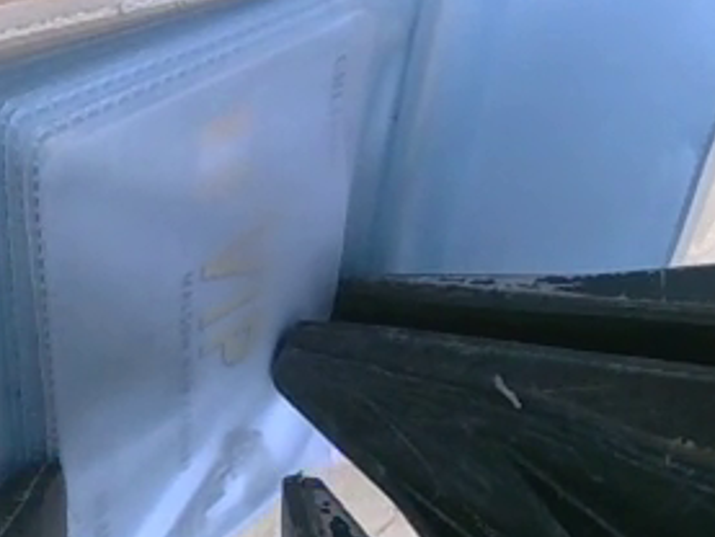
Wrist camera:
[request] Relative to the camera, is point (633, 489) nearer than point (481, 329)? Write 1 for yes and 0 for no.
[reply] 1
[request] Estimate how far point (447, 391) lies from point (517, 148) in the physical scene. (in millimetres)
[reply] 42
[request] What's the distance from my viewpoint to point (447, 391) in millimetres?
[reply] 152
